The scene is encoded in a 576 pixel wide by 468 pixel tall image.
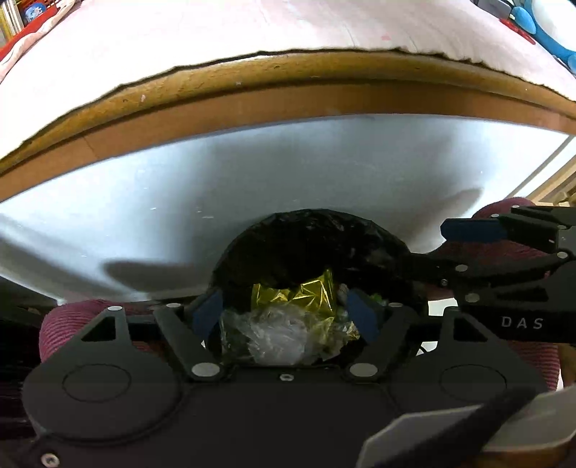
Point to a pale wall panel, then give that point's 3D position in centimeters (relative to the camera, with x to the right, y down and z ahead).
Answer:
[288, 162], at (0.2, -6.7, 27.0)

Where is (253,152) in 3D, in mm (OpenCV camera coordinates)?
(-31, -71, 248)

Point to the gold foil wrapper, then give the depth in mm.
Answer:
[298, 295], 425 mm

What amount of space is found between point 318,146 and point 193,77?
155 mm

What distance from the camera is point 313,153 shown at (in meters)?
0.264

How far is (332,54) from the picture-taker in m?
0.126

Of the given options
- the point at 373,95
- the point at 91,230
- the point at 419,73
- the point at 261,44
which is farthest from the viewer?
the point at 91,230

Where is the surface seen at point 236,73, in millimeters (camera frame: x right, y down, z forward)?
(-27, -85, 129)

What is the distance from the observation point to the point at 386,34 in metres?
0.125

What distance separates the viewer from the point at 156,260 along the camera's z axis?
0.430m

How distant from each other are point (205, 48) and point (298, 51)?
0.051 metres

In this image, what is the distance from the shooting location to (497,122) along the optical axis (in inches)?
9.61

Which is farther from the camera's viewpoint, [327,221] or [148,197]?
[327,221]

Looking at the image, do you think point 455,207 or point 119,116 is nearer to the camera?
point 119,116

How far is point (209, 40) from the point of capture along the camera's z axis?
0.117m

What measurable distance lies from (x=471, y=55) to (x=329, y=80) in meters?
0.111

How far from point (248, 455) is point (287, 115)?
0.634ft

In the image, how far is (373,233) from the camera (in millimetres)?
372

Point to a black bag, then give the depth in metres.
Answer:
(309, 234), 0.398 metres

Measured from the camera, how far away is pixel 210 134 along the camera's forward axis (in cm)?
21.4
